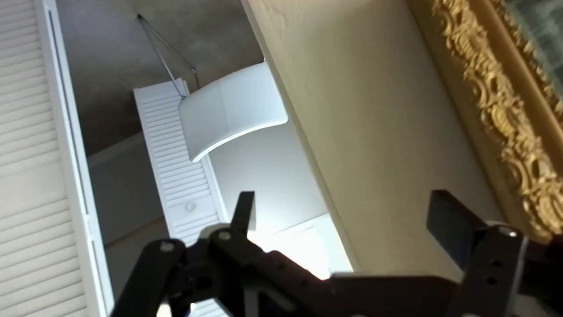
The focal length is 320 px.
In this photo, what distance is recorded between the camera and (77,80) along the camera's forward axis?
1730mm

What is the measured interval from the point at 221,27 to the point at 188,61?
309mm

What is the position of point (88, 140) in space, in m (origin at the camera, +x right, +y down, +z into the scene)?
(-1.345, -0.140, 2.221)

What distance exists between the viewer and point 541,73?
0.23 meters

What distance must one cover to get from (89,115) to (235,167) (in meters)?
0.96

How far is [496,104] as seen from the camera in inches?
8.16

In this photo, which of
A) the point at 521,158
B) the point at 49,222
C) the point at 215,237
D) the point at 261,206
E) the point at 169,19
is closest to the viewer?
the point at 215,237

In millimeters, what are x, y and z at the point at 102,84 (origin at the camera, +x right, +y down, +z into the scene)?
(-1021, -427, 1816)

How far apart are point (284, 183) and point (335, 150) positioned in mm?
1730

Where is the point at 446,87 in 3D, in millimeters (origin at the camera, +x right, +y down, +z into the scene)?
(130, -58, 257)

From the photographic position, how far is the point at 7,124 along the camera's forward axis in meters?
0.93

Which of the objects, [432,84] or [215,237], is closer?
[215,237]

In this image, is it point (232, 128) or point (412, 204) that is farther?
point (232, 128)

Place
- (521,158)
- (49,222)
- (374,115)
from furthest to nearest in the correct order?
(49,222), (374,115), (521,158)

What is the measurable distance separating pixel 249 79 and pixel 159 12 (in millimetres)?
573

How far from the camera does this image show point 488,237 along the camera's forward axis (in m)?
0.11

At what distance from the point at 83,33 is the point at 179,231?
1039mm

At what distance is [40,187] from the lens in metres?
0.88

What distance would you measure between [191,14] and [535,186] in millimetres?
1693

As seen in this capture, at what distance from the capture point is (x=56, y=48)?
3.497 feet

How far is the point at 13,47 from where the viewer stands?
1017 millimetres

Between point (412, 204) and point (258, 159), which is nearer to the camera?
point (412, 204)

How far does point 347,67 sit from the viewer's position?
0.975ft
